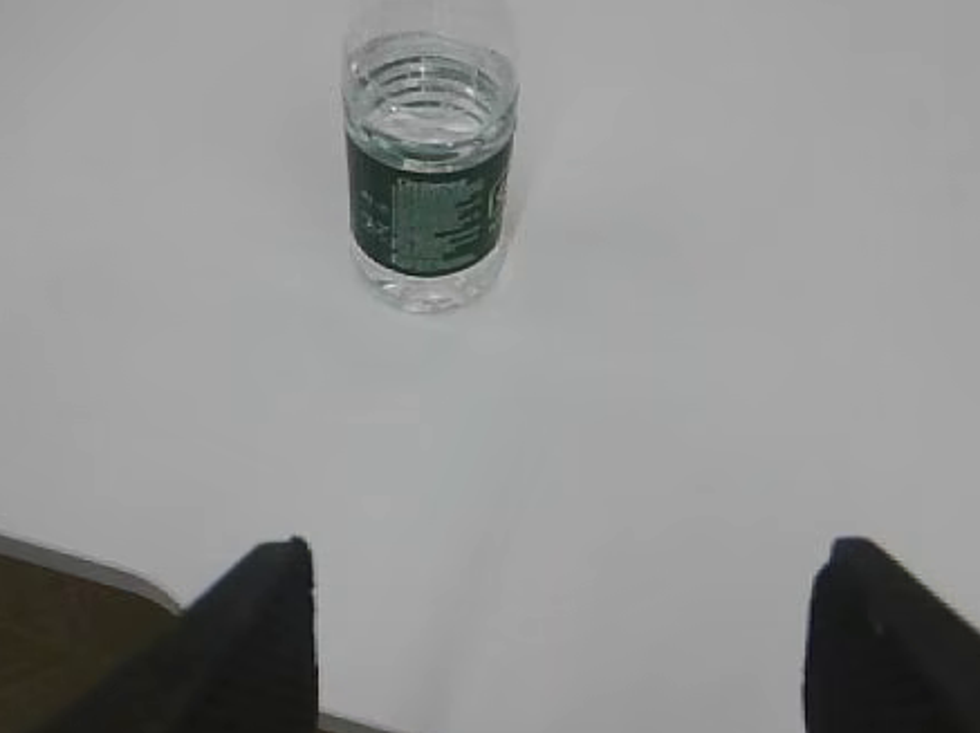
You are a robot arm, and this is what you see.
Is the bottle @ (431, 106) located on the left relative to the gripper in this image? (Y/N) Y
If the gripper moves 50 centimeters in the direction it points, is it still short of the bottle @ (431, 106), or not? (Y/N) N
